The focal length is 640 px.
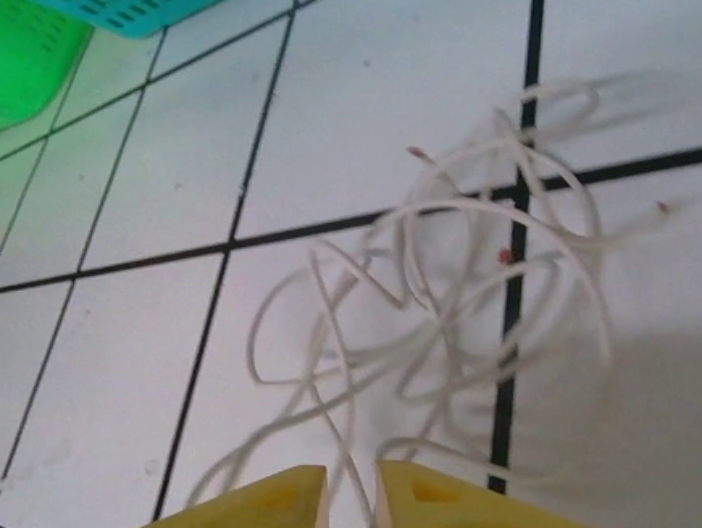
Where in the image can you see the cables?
(418,275)

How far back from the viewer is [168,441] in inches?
7.22

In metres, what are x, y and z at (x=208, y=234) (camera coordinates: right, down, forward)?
(-0.048, -0.010, 0.214)

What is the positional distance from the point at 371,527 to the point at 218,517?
0.062 metres

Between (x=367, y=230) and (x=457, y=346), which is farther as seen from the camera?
(x=367, y=230)

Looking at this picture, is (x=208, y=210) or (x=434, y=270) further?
(x=208, y=210)

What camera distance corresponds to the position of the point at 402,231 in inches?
6.22

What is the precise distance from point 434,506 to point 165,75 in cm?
26.5

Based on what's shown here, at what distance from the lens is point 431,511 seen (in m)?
0.075

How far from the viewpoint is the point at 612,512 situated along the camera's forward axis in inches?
4.11

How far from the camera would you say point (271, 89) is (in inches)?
8.95

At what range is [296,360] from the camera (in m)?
0.164

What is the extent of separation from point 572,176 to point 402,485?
0.081m

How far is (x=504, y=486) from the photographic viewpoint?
0.117m

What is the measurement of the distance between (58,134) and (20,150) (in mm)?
52

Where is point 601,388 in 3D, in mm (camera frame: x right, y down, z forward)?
(44, 22, 114)

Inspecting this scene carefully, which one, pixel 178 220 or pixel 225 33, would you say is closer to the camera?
pixel 178 220

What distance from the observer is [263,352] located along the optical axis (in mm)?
173
